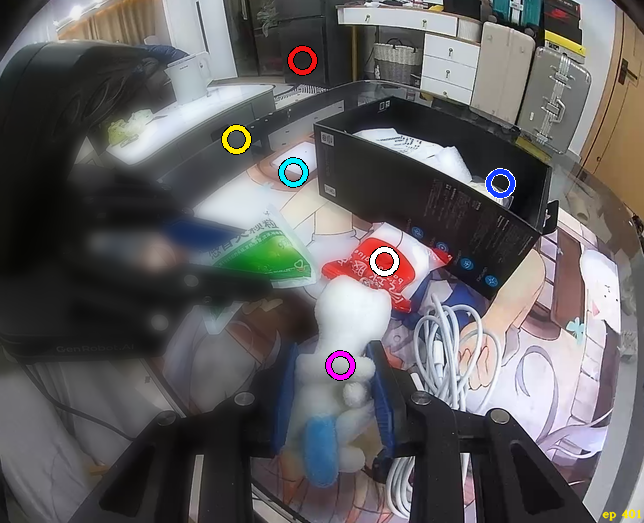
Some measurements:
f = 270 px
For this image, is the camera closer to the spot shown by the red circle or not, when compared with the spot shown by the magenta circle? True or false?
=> False.
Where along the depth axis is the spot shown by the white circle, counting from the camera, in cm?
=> 16.5 cm.
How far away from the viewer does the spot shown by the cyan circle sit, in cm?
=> 27.2 cm.
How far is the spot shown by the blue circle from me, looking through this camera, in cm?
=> 20.5 cm.
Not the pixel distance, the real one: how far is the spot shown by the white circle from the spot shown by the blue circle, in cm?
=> 15.7 cm.
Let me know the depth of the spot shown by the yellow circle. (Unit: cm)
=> 37.3 cm.
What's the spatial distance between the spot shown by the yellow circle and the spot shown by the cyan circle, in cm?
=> 17.5 cm.
